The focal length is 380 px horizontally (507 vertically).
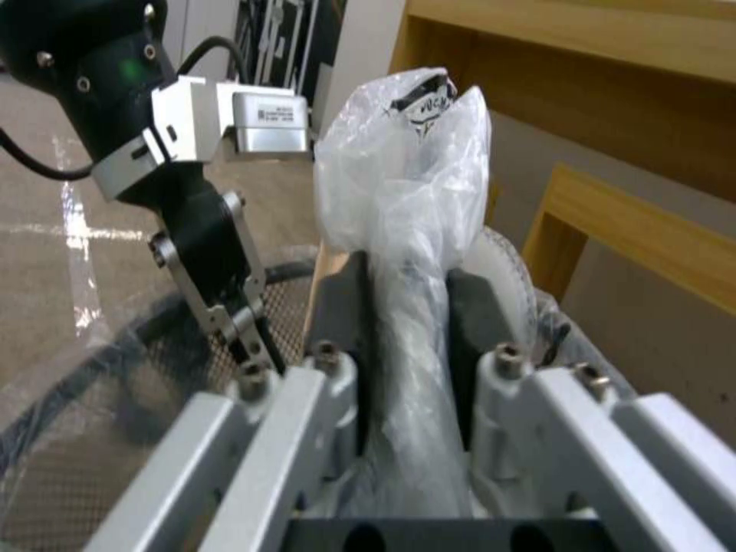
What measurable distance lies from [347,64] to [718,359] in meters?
1.909

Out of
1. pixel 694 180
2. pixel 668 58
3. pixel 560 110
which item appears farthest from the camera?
pixel 560 110

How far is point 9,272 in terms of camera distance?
2.343ft

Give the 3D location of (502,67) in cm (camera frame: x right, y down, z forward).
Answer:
(47.7, -56.4, 133.7)

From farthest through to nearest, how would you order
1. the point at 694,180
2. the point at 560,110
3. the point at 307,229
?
the point at 307,229, the point at 560,110, the point at 694,180

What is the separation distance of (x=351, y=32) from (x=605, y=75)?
1.450 meters

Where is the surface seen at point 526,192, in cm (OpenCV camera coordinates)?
(55.3, -22.3, 131.6)

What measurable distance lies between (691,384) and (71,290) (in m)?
1.498

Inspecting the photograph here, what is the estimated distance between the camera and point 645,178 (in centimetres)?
106.0

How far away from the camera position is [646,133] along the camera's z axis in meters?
1.032

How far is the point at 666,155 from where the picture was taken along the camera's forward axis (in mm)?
1006

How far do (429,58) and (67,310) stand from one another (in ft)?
3.883

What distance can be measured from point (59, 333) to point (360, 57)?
1805mm

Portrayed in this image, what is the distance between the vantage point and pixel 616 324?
3.716ft

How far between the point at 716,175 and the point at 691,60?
36.6 centimetres

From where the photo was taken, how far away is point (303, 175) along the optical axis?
2.004 meters

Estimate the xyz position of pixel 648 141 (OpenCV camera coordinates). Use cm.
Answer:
(77.5, -28.3, 103.0)

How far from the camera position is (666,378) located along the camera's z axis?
1.043 meters

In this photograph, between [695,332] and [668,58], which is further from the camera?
[695,332]

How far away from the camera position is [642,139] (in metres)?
1.041

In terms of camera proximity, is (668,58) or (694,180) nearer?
(668,58)

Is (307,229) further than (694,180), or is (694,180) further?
(307,229)

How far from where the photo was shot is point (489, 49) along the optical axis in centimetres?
135.9
